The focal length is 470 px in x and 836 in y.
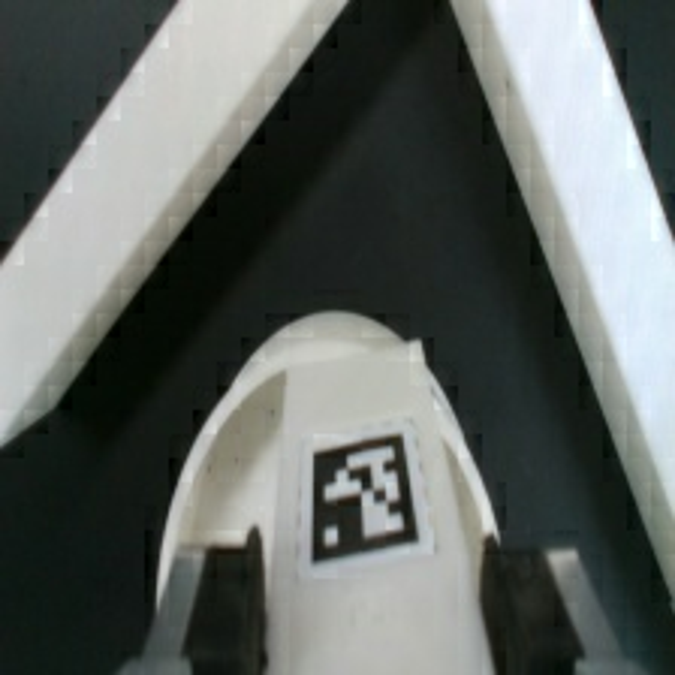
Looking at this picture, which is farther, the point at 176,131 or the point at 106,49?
the point at 106,49

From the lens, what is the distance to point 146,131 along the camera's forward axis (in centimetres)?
11.9

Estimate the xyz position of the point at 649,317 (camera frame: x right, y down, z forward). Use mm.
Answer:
(77, -2, 119)

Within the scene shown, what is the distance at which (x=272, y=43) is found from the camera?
0.116 m

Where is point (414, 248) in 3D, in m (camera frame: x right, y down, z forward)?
(0.023, -0.015, 0.150)

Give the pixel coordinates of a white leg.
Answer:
(332, 423)

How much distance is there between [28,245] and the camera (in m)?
0.123

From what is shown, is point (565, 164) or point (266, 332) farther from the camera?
point (266, 332)

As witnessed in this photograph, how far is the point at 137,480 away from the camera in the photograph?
0.162 meters

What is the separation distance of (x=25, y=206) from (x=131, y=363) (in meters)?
0.044

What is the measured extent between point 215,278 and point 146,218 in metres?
0.035

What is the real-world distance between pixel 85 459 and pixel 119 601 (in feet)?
0.100

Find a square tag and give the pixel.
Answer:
(369, 498)

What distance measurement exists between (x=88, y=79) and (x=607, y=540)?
18.6 cm

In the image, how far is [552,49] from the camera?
0.374ft

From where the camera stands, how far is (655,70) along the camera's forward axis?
14.2 centimetres

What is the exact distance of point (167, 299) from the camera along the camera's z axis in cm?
15.6

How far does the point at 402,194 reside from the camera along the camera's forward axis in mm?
149
